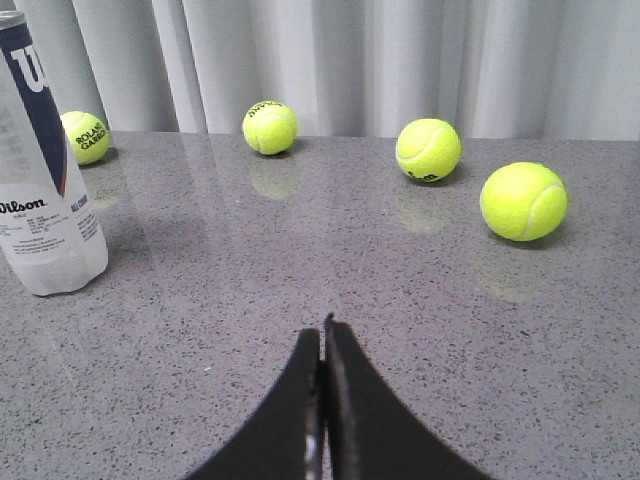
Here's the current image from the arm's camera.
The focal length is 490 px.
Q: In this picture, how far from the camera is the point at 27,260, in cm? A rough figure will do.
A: 38
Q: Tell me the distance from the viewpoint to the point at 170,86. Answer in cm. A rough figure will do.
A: 72
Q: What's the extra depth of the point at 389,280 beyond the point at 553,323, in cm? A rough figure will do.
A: 5
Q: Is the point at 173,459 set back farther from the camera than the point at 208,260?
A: no
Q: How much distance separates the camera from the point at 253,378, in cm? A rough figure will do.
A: 32
